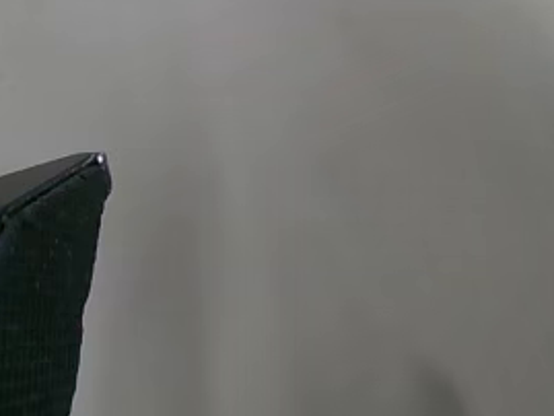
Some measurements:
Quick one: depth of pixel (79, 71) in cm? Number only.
17
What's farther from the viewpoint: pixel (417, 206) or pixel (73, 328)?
pixel (417, 206)
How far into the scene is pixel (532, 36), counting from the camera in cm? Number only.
19
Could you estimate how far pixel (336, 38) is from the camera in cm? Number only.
18
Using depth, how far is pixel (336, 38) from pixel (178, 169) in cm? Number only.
5
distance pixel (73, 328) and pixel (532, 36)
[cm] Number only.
14
